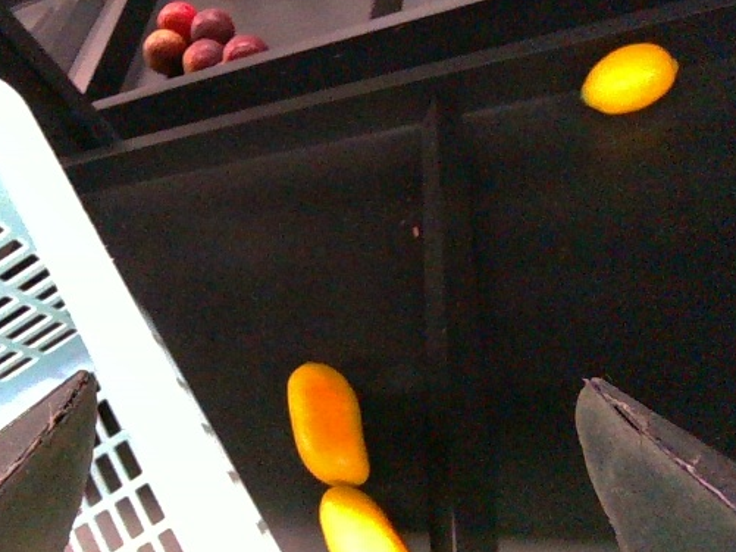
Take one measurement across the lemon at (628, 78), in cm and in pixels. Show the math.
Physical size: about 7.1 cm
Opposite edges: (606, 56), (653, 103)
Size in the image = sqrt((653 - 606)^2 + (103 - 56)^2) = 66 px
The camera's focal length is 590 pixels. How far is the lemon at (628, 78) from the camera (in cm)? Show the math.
Depth = focal length * physical size / size in the image = 590 * 7.1 / 66 = 63.5 cm
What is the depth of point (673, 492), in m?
0.078
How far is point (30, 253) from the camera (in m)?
0.277
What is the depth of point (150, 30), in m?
1.177
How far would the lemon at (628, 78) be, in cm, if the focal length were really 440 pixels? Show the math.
Depth = focal length * physical size / size in the image = 440 * 7.1 / 66 = 47.3 cm
